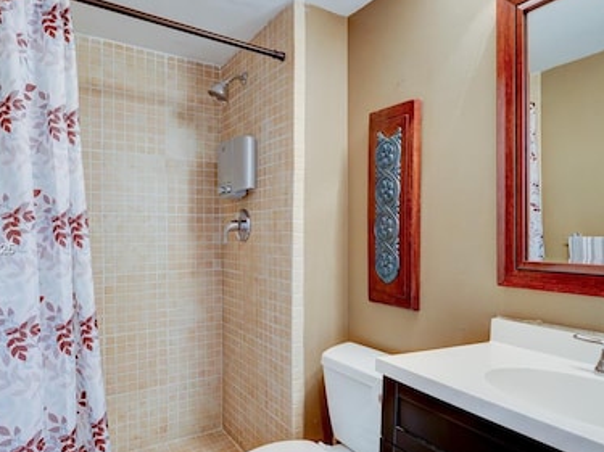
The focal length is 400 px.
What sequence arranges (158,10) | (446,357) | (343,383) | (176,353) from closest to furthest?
1. (446,357)
2. (343,383)
3. (158,10)
4. (176,353)

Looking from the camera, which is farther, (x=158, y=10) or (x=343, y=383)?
(x=158, y=10)

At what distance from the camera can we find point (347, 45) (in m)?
2.00

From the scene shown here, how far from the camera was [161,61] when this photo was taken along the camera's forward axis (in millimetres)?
2399

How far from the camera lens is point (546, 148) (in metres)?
1.23

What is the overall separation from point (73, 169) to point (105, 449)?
961mm

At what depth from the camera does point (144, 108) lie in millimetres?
2341

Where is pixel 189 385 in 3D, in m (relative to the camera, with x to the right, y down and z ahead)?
(-0.66, 0.95, 2.38)

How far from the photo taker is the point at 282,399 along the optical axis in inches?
71.8

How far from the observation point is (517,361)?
3.58 feet

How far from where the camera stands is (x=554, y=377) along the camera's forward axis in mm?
1017

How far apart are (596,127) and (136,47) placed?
2.22 m

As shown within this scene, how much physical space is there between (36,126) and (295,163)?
938mm

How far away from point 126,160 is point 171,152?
0.25 m

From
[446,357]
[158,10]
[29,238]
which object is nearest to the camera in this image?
[446,357]

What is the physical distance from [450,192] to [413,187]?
0.16m

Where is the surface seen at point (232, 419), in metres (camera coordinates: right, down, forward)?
(-0.40, 1.13, 2.32)

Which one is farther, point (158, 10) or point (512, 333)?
point (158, 10)

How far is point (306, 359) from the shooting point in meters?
1.81

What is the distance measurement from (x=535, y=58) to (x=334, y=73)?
0.93 m

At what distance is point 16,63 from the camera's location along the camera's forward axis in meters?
1.34

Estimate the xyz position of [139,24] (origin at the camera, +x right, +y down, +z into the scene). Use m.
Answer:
(-0.78, -0.97, 2.07)

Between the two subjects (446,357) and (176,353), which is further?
(176,353)
